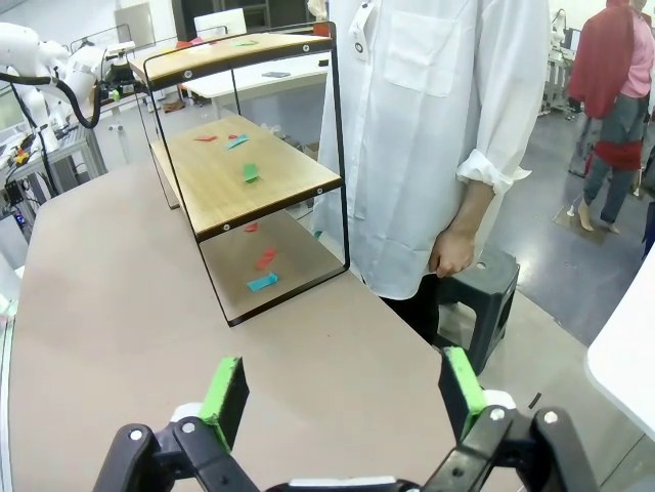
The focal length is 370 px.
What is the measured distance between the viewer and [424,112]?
21.67 inches

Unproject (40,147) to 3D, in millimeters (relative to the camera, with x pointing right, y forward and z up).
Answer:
(-1835, 1768, 681)

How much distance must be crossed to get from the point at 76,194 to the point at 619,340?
1322 millimetres

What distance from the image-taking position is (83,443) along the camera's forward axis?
0.354 metres

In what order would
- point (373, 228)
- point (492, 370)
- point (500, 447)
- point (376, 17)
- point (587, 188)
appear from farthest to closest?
point (587, 188), point (492, 370), point (373, 228), point (376, 17), point (500, 447)

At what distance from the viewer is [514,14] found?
396 millimetres

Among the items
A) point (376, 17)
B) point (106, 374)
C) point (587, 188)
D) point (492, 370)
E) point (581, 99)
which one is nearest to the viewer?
point (106, 374)

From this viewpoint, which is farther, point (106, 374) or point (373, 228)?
point (373, 228)

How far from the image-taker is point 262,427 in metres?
0.382

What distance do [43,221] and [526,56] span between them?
1168 mm

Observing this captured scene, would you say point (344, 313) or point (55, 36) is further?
point (55, 36)

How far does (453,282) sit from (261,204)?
0.935 meters

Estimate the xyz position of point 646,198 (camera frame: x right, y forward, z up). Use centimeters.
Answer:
(256.0, 215.5, 45.0)

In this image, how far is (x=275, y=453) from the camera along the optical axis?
1.170ft

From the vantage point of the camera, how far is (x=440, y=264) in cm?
71.2

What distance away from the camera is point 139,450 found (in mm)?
79

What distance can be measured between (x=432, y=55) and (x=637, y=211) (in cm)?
259.3

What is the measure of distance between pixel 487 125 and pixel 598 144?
188.8 centimetres

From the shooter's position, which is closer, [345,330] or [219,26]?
[345,330]

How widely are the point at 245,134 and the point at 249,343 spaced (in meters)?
0.378

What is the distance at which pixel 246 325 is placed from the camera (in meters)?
0.503

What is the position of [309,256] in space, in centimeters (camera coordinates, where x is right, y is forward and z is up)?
(-3.2, 61.3, -0.4)

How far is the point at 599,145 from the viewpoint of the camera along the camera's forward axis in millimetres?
1728
